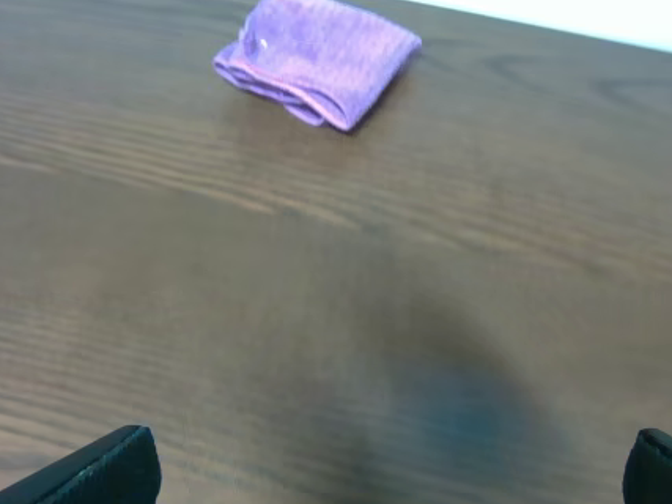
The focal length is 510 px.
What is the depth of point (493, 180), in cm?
40.6
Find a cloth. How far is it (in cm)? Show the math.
Pixel: (318, 52)
Opposite edges: (247, 18), (382, 89)
Size in the image = √((382 − 247)² + (89 − 18)²) = 153 px
True size ≈ 11.7 cm
Depth = focal length × true size ÷ size in the image = 510 × 11.7 ÷ 153 = 39.0 cm
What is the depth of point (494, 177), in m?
0.407
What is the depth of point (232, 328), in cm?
29.8
